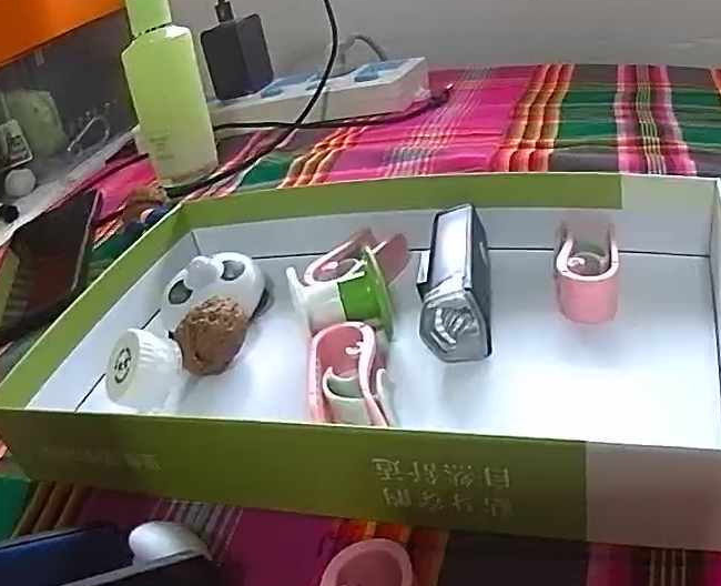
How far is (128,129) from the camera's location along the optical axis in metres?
0.73

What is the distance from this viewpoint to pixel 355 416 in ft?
0.65

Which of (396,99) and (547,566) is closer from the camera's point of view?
(547,566)

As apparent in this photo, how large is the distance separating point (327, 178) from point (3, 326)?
0.20 m

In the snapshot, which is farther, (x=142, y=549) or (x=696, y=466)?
(x=142, y=549)

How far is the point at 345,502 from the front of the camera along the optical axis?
0.17m

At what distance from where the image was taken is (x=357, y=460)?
0.16 m

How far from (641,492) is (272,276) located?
20.4cm

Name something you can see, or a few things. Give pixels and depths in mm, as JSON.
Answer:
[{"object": "green box", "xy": [305, 470], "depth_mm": 170}]

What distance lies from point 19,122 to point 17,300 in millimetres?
344

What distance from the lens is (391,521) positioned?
0.17 m

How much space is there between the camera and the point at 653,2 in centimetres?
56.3

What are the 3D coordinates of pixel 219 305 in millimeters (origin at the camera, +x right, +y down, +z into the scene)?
(-52, 3, 248)

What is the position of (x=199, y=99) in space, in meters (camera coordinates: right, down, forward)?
(-0.115, -0.138, 0.457)

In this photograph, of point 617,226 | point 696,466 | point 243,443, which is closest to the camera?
point 696,466

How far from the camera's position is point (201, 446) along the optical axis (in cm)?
17.8

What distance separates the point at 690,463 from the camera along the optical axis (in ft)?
0.41

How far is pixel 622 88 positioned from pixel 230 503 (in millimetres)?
418
